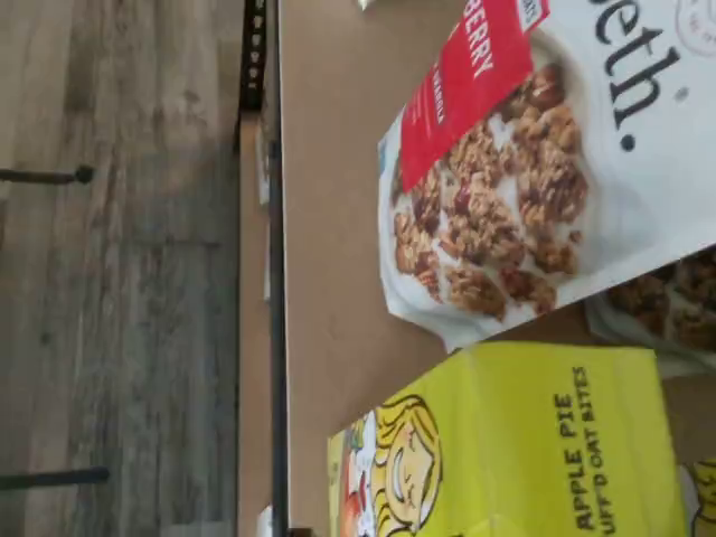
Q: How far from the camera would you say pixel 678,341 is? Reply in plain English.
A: Roughly 298 mm from the viewpoint.
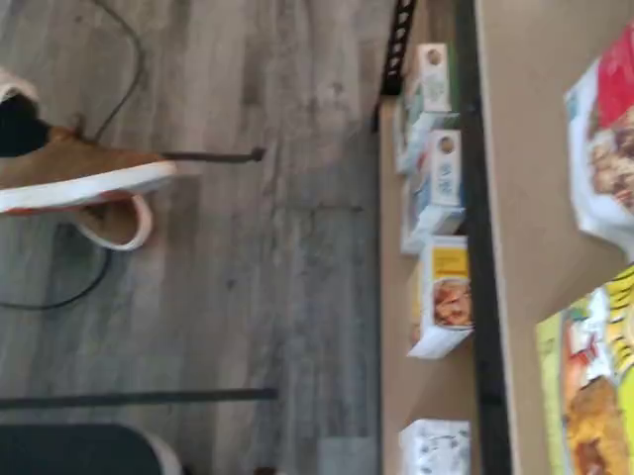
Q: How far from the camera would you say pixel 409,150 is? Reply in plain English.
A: Roughly 1005 mm from the viewpoint.
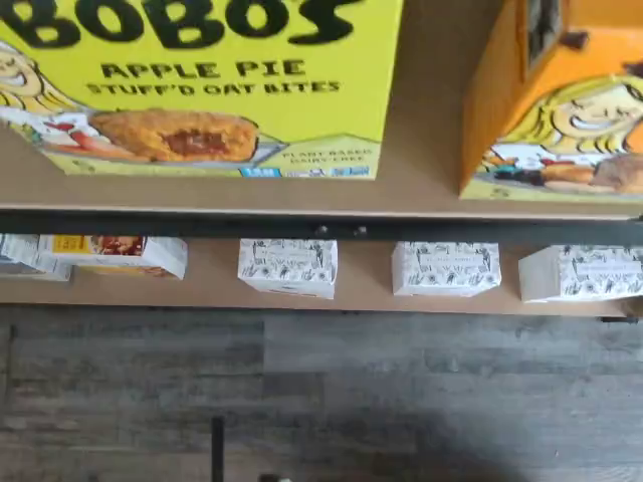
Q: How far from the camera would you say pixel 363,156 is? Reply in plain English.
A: Roughly 270 mm from the viewpoint.
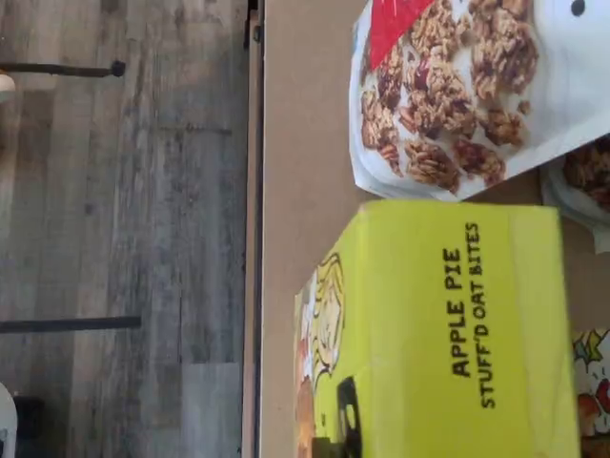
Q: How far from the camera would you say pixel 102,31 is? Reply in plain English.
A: Roughly 1100 mm from the viewpoint.
